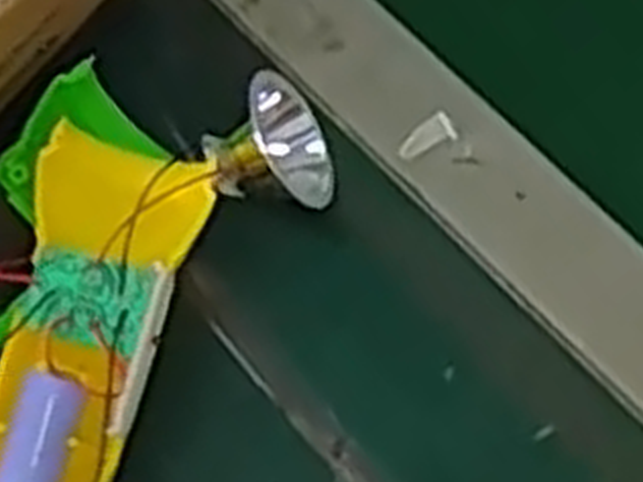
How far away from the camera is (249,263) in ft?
1.468

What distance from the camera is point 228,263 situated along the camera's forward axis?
448mm

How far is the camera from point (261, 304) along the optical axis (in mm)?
446

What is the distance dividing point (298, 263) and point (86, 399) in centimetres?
8.6

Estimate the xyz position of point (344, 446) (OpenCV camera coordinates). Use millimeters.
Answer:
(7, 60, 432)

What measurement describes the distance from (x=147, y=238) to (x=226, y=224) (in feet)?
0.140

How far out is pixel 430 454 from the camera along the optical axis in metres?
0.432

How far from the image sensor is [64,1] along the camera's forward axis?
415 millimetres

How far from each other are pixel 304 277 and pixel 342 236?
0.017m

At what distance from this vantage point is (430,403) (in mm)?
437

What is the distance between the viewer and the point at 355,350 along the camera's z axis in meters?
0.441

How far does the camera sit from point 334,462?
16.79 inches

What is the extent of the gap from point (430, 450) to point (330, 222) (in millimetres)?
74

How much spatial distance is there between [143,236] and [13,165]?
4.9 cm

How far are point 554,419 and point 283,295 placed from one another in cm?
8.7

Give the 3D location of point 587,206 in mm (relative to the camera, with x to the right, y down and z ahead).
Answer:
(81, -11, 461)

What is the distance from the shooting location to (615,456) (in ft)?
1.405

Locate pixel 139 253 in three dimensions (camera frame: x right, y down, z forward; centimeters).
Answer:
(-5.1, 0.3, 40.9)
